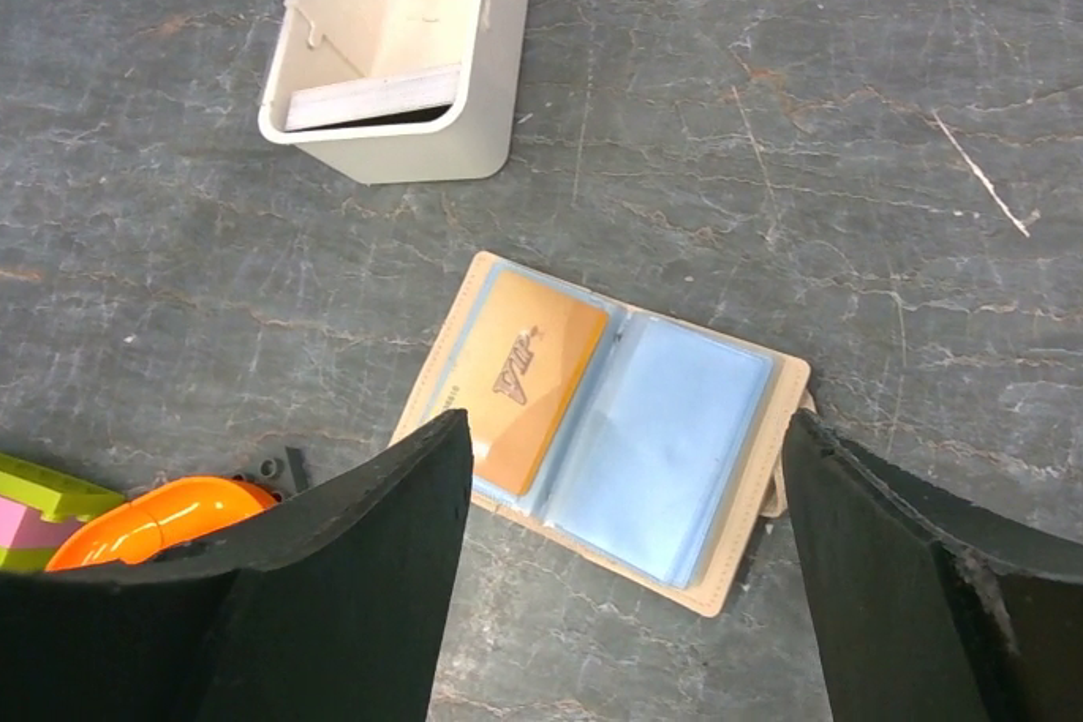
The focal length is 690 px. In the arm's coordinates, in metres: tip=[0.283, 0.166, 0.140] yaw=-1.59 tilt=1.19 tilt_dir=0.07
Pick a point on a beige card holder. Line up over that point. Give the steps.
Beige card holder: pixel (756, 492)
Going straight down, the gripper lands at: (693, 476)
Offset right in the image ~ 0.024 m
Offset up in the image ~ -0.007 m
Image right, in the arm's axes = (cos(yaw), sin(yaw)) = (cos(-1.59), sin(-1.59)) = (-0.019, -1.000)
Image up, in the arm's axes = (-sin(yaw), cos(yaw)) = (1.000, -0.019)
Move = offset right * image right + offset up * image up = 0.024 * (-0.019, -1.000) + (-0.007) * (1.000, -0.019) = (-0.007, -0.024) m
Goal = tip + move = (0.283, 0.166) + (-0.007, -0.024) = (0.276, 0.142) m
Distance to move = sqrt((-0.007)**2 + (-0.024)**2) = 0.025 m
Lined up before the move (within 0.02 m)? 0.025 >= 0.02, so no
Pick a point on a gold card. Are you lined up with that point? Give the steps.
Gold card: pixel (536, 330)
Going straight down, the gripper lands at: (693, 476)
Offset right in the image ~ -0.066 m
Offset up in the image ~ 0.063 m
Image right, in the arm's axes = (cos(yaw), sin(yaw)) = (cos(-1.59), sin(-1.59)) = (-0.019, -1.000)
Image up, in the arm's axes = (-sin(yaw), cos(yaw)) = (1.000, -0.019)
Move = offset right * image right + offset up * image up = -0.066 * (-0.019, -1.000) + 0.063 * (1.000, -0.019) = (0.064, 0.065) m
Goal = tip + move = (0.283, 0.166) + (0.064, 0.065) = (0.347, 0.231) m
Distance to move = sqrt(0.064**2 + 0.065**2) = 0.091 m
Lined up (within 0.02 m)? 0.091 >= 0.02, so no
